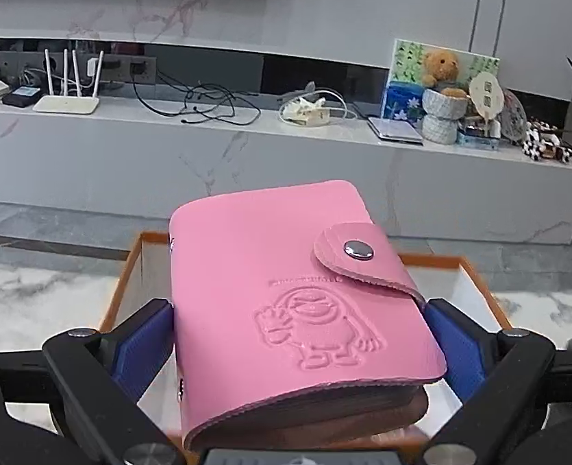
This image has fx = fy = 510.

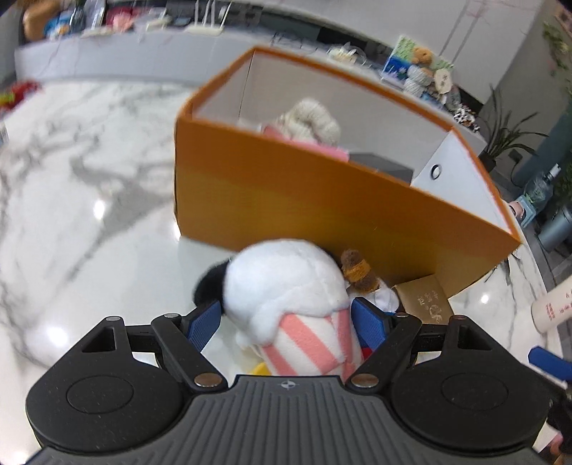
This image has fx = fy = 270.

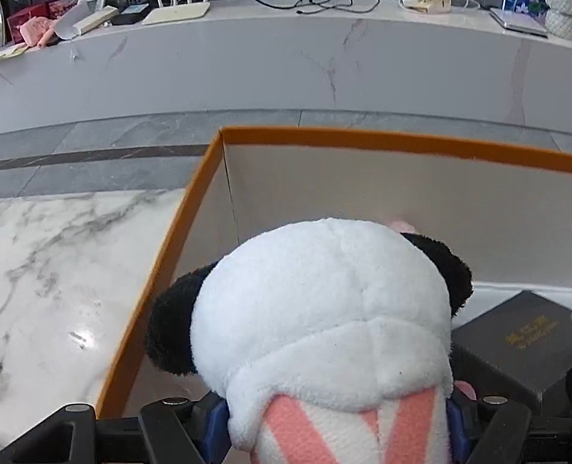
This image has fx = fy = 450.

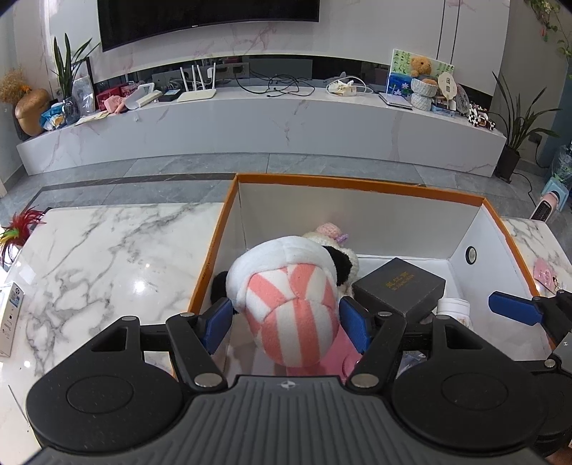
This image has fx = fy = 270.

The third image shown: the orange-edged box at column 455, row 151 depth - 0.2 m.
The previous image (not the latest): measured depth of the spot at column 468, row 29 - 1.0 m.
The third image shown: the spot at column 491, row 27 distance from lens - 1.0 m.
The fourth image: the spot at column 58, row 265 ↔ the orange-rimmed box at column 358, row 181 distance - 0.4 m.
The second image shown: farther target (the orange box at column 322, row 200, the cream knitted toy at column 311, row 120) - The cream knitted toy.
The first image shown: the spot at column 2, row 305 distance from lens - 0.4 m.
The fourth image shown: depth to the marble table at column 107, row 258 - 0.3 m.
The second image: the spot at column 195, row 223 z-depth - 0.2 m.
